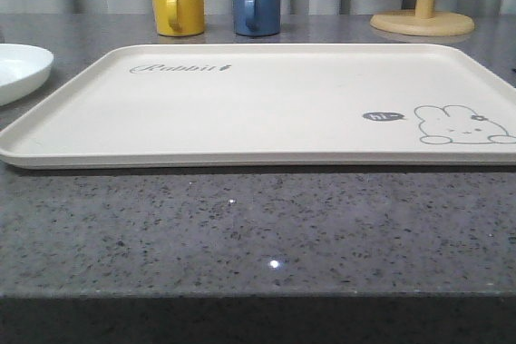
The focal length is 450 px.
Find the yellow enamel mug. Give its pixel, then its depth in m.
(180, 4), 0.590 m
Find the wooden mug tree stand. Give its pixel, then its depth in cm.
(424, 20), 66.7 cm
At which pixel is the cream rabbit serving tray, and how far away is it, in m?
(494, 118), 0.347 m
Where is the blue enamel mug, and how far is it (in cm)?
(257, 4), 59.3 cm
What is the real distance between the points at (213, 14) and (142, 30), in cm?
12.9
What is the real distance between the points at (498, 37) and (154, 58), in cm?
60.5
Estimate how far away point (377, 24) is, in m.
0.663
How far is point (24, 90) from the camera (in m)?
0.377
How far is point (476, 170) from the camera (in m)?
0.276
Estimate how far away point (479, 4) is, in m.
0.828
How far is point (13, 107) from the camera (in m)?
0.373
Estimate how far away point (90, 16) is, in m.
0.842
